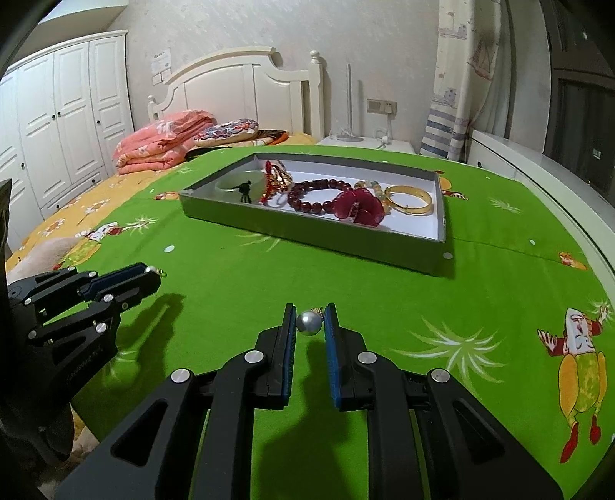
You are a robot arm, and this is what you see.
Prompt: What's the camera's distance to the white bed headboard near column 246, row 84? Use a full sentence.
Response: From the viewpoint of this photo, the white bed headboard near column 246, row 84 is 48.4 inches away.

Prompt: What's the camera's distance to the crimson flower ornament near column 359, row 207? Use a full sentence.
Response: From the viewpoint of this photo, the crimson flower ornament near column 359, row 207 is 8.0 inches away.

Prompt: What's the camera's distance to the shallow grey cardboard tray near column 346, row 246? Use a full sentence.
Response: From the viewpoint of this photo, the shallow grey cardboard tray near column 346, row 246 is 7.6 inches away.

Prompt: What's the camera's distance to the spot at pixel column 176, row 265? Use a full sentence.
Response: From the viewpoint of this photo, the spot at pixel column 176, row 265 is 8.0 inches away.

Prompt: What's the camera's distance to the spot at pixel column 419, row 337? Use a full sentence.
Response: From the viewpoint of this photo, the spot at pixel column 419, row 337 is 5.2 inches away.

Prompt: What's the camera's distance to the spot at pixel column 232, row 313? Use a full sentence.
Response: From the viewpoint of this photo, the spot at pixel column 232, row 313 is 6.3 inches away.

